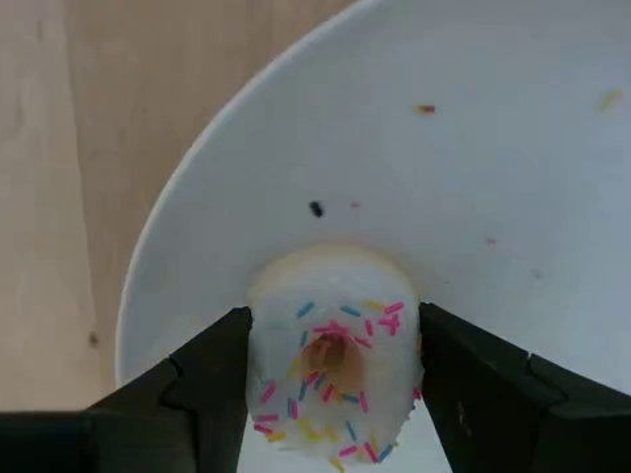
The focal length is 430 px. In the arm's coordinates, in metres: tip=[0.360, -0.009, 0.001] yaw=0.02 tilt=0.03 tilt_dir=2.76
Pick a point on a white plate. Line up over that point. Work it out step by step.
White plate: at (515, 189)
Spot straight below the gripper: (329, 315)
Offset right in the picture: about 0.044 m
Offset up in the picture: about 0.032 m
Picture right, in the arm's axes = (cos(yaw), sin(yaw)) = (cos(0.02), sin(0.02)) = (1.000, 0.020)
Picture up, in the arm's axes = (-sin(yaw), cos(yaw)) = (-0.020, 1.000)
Move = offset right * picture right + offset up * picture up = 0.044 * (1.000, 0.020) + 0.032 * (-0.020, 1.000) = (0.043, 0.033) m
Target = tip + move = (0.360, -0.009) + (0.043, 0.033) = (0.403, 0.024) m
Distance to move = sqrt(0.043^2 + 0.033^2) = 0.054 m
Lined up already (within 0.02 m)? 0.054 >= 0.02, so no
